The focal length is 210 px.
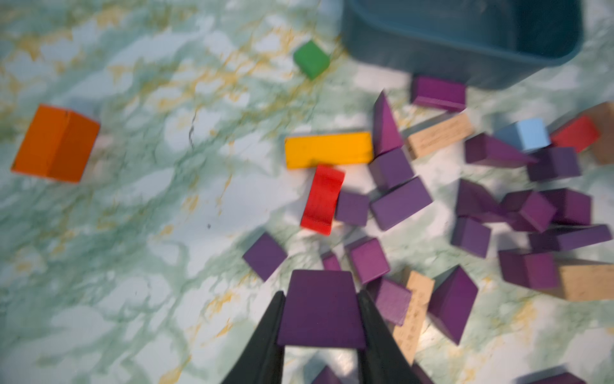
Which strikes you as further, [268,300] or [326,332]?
[268,300]

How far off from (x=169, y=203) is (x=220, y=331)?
0.407 ft

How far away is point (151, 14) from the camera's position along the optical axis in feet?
0.802

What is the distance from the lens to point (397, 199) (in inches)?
8.58

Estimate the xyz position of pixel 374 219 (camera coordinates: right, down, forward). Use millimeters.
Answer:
(60, 39, 224)

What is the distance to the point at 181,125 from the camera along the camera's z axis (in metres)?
0.226

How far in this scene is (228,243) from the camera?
211mm

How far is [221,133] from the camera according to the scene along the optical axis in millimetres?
228

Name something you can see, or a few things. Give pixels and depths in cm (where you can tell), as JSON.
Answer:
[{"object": "green cube", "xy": [311, 60], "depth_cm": 23.6}, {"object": "red arch", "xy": [322, 199], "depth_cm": 21.3}, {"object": "orange block", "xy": [54, 143]}, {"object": "purple brick", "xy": [320, 316], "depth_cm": 7.5}, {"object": "yellow bar", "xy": [329, 149], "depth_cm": 22.1}, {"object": "printed tan bar", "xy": [438, 134], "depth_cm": 23.5}]

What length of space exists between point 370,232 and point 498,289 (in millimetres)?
146

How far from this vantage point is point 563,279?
20.5 cm

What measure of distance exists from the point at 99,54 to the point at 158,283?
0.772ft

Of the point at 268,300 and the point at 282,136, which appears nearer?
the point at 268,300

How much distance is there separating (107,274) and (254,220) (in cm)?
13.8

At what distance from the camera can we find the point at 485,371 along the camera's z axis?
0.210 meters

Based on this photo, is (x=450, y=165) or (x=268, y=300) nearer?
(x=268, y=300)

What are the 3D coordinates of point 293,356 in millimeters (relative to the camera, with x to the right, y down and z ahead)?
(-22, 154, 200)

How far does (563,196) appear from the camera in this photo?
0.224 m
